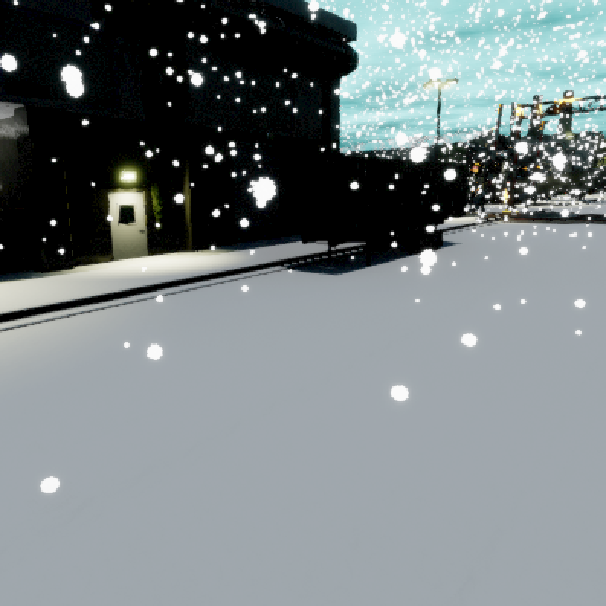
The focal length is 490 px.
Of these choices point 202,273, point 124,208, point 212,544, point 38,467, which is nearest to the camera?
point 212,544

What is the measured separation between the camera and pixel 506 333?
30.5ft

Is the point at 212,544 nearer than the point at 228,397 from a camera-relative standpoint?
Yes

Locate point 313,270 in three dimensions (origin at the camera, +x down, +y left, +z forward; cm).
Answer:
(-108, -27, 1618)

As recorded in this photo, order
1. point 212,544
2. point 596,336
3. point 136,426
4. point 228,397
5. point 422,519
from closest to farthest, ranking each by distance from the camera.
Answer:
point 212,544 → point 422,519 → point 136,426 → point 228,397 → point 596,336

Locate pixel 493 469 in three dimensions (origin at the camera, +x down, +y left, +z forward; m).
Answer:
(1.55, -1.76, 4.85)

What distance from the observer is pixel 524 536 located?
156 inches

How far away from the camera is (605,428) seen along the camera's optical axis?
5.77 m

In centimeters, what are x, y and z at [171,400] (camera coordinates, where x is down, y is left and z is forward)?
(125, 171, 617)

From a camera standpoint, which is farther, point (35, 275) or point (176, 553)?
point (35, 275)

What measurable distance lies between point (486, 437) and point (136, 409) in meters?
4.02

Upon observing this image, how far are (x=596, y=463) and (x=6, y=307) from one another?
1055 cm

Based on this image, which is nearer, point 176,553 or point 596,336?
point 176,553

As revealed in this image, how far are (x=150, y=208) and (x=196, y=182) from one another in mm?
2183

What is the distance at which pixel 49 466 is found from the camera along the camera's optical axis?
4.62 metres

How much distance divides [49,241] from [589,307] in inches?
569

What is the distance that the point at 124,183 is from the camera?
16708mm

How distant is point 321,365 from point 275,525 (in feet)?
12.2

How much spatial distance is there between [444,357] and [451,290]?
17.9ft

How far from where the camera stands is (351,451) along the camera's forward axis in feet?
16.7

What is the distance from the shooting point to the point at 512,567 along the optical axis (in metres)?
3.65

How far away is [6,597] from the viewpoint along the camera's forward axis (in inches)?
122

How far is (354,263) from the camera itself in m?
17.8
